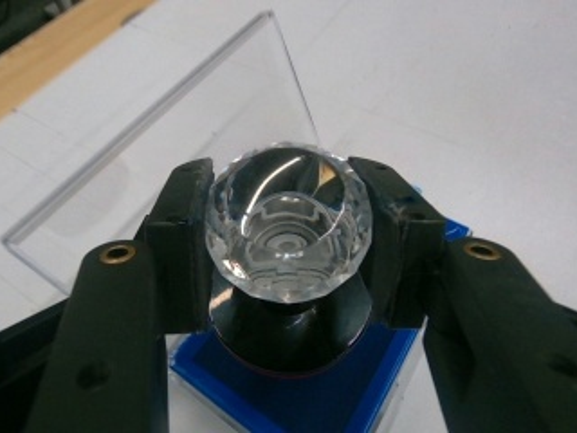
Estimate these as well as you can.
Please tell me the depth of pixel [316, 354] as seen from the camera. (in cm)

10.0

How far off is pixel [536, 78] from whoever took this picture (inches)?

11.1

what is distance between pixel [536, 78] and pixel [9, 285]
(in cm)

35.6

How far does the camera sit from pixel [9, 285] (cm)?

19.6

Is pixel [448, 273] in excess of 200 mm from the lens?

No

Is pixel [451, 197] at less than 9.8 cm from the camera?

No

